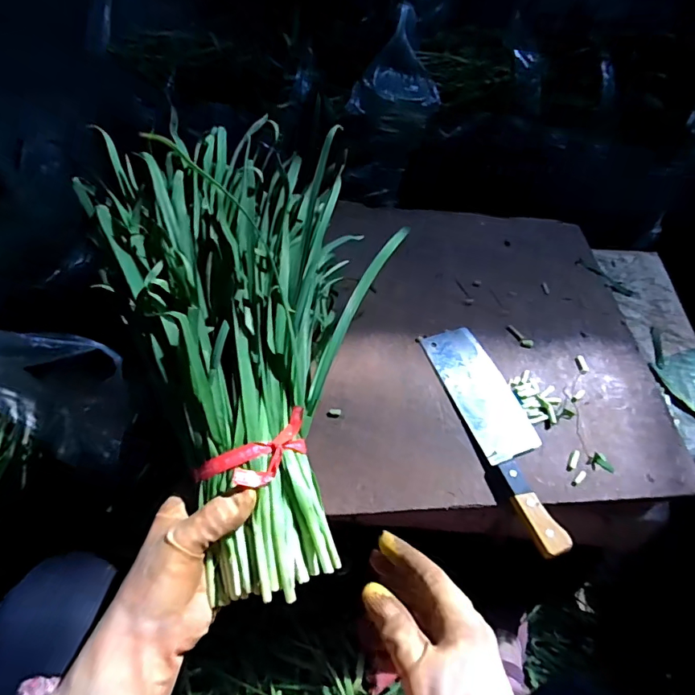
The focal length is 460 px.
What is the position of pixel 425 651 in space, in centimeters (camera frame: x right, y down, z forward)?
(5.1, 19.9, 30.1)

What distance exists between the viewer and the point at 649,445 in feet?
1.692

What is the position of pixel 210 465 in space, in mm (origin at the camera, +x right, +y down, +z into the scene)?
(-99, 85, 331)

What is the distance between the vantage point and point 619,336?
601 mm

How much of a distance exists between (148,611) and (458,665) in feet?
0.652

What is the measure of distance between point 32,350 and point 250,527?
1.467ft

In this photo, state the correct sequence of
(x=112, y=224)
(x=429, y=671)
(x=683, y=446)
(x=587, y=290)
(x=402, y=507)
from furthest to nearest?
(x=587, y=290) > (x=683, y=446) > (x=402, y=507) > (x=112, y=224) > (x=429, y=671)

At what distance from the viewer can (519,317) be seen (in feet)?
1.984

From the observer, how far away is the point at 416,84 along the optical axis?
2.391 ft

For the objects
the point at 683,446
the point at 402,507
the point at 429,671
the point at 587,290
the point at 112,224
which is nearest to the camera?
the point at 429,671

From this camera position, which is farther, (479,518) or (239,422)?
(479,518)

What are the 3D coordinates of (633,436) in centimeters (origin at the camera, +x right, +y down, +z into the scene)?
(32.5, 10.1, 52.2)

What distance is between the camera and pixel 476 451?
1.640 ft

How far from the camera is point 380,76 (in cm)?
72.0

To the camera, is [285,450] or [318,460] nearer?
[285,450]

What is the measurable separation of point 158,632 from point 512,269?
58.1cm

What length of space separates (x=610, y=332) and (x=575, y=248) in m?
0.141

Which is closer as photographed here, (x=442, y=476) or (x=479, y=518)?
(x=442, y=476)

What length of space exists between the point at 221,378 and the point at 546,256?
0.522m

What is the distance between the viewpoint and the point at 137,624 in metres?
0.291

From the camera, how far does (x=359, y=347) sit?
56.8cm

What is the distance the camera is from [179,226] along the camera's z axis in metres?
0.372

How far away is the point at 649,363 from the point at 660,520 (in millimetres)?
257
